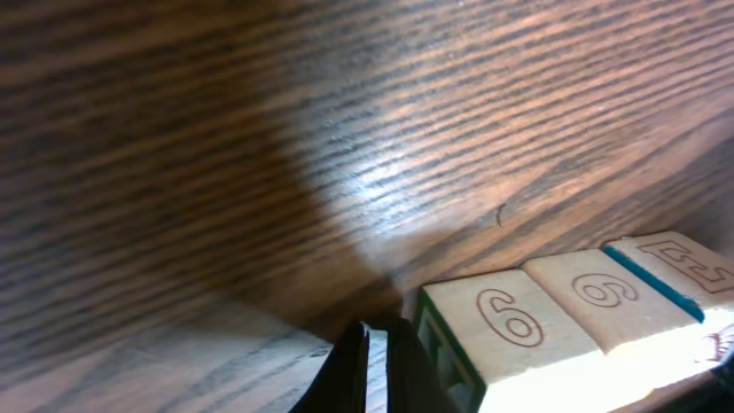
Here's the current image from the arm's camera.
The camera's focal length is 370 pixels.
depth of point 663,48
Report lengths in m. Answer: 0.080 m.
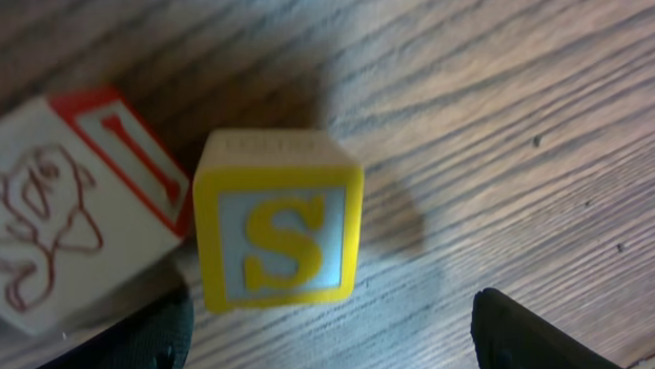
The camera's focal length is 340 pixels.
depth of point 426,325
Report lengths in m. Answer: 0.121 m.
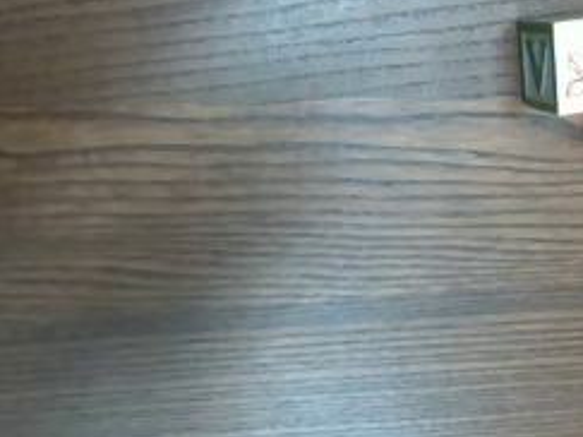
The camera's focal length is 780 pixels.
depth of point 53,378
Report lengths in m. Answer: 0.283 m.
